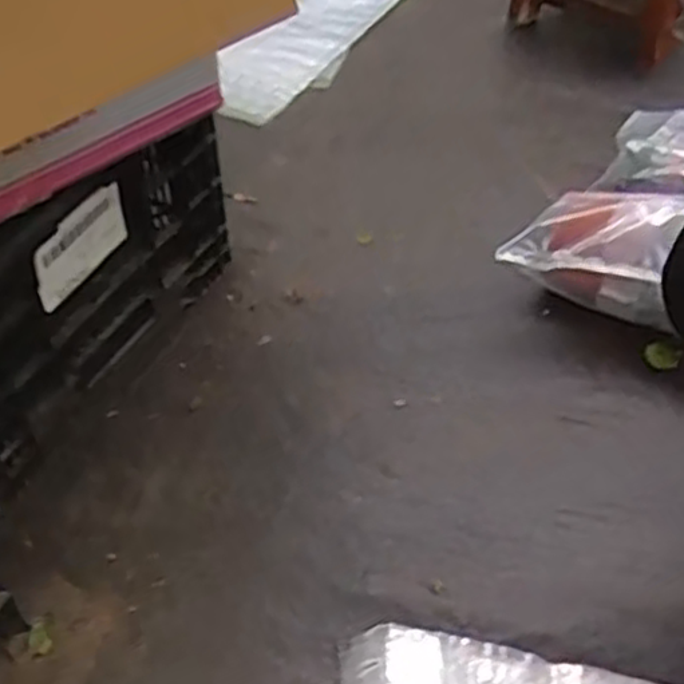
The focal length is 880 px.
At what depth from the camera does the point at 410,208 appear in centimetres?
103.6

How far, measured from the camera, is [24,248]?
26.98 inches

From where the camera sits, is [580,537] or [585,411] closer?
[580,537]

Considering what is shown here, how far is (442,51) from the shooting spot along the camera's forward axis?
1235mm

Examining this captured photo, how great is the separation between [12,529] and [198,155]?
0.384 metres

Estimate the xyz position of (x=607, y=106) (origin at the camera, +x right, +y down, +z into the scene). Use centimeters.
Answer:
(31.6, -28.2, 111.3)

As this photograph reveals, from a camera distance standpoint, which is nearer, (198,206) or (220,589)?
(220,589)

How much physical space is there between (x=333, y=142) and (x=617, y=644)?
2.213 feet

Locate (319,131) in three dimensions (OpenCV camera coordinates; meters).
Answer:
(-0.031, -0.258, 1.104)

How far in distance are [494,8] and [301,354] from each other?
679 mm

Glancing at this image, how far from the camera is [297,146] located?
1.084 meters

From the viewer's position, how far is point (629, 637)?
676mm

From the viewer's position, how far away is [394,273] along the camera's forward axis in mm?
951

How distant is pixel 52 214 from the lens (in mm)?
705

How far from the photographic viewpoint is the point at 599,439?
80.4cm

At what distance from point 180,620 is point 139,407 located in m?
0.232

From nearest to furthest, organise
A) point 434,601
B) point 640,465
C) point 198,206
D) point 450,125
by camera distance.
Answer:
point 434,601, point 640,465, point 198,206, point 450,125

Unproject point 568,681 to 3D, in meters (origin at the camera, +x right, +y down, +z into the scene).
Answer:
(0.152, 0.231, 0.598)

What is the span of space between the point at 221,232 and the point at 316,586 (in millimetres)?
410

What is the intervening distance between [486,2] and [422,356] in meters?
0.667

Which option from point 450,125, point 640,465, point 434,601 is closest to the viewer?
point 434,601

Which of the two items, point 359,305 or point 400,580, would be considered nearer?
point 400,580

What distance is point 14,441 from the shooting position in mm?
741
